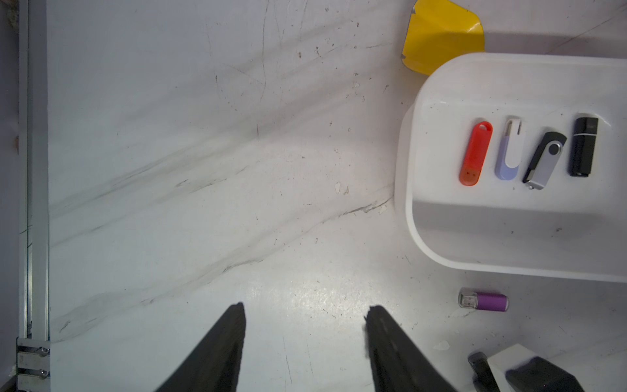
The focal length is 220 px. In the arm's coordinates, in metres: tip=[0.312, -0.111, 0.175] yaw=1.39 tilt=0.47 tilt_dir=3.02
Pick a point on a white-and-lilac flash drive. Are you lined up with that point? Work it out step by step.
White-and-lilac flash drive: at (510, 152)
Spot straight below the gripper: (313, 239)
Error right in the picture ≈ 0.207 m
Error up in the picture ≈ 0.089 m
Picture right, in the arm's axes = (cos(yaw), sin(yaw)) = (cos(1.39), sin(1.39)) = (0.180, 0.984)
Picture up, in the arm's axes = (-sin(yaw), cos(yaw)) = (-0.984, 0.180)
Move = error right × picture right + error up × picture up = 0.207 × (0.180, 0.984) + 0.089 × (-0.984, 0.180) = (-0.050, 0.220) m
Goal = tip + move = (0.312, -0.111) + (-0.050, 0.220) = (0.262, 0.109) m
Length of the move = √((-0.050)² + 0.220²) = 0.226 m
Lined up (within 0.02 m)? 0.226 ≥ 0.02, so no
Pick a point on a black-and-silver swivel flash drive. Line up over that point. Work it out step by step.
Black-and-silver swivel flash drive: at (544, 159)
Spot straight below the gripper: (313, 239)
Error right in the picture ≈ 0.241 m
Error up in the picture ≈ 0.082 m
Picture right, in the arm's axes = (cos(yaw), sin(yaw)) = (cos(1.39), sin(1.39)) = (0.180, 0.984)
Picture up, in the arm's axes = (-sin(yaw), cos(yaw)) = (-0.984, 0.180)
Move = error right × picture right + error up × picture up = 0.241 × (0.180, 0.984) + 0.082 × (-0.984, 0.180) = (-0.037, 0.252) m
Goal = tip + move = (0.312, -0.111) + (-0.037, 0.252) = (0.275, 0.141) m
Length of the move = √((-0.037)² + 0.252²) = 0.255 m
Lined up before moving (within 0.02 m)? 0.255 ≥ 0.02, so no
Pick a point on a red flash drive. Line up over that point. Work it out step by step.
Red flash drive: at (475, 152)
Spot straight below the gripper: (313, 239)
Error right in the picture ≈ 0.173 m
Error up in the picture ≈ 0.090 m
Picture right, in the arm's axes = (cos(yaw), sin(yaw)) = (cos(1.39), sin(1.39)) = (0.180, 0.984)
Picture up, in the arm's axes = (-sin(yaw), cos(yaw)) = (-0.984, 0.180)
Move = error right × picture right + error up × picture up = 0.173 × (0.180, 0.984) + 0.090 × (-0.984, 0.180) = (-0.057, 0.186) m
Goal = tip + move = (0.312, -0.111) + (-0.057, 0.186) = (0.255, 0.075) m
Length of the move = √((-0.057)² + 0.186²) = 0.195 m
Lined up before moving (within 0.02 m)? 0.195 ≥ 0.02, so no
